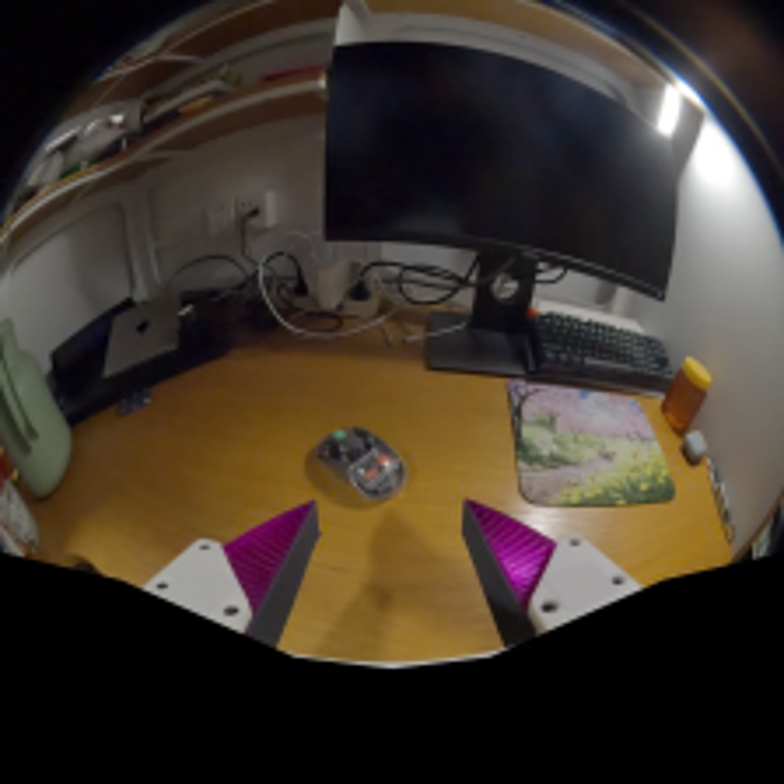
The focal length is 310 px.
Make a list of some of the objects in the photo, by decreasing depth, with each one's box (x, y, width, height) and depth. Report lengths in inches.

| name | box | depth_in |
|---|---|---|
| white wall outlet | [206, 200, 28, 38] | 20.9 |
| white wall outlet | [234, 192, 42, 39] | 20.4 |
| black keyboard | [532, 312, 140, 80] | 16.5 |
| floral mouse pad | [508, 382, 168, 126] | 13.3 |
| transparent computer mouse | [315, 427, 91, 73] | 11.6 |

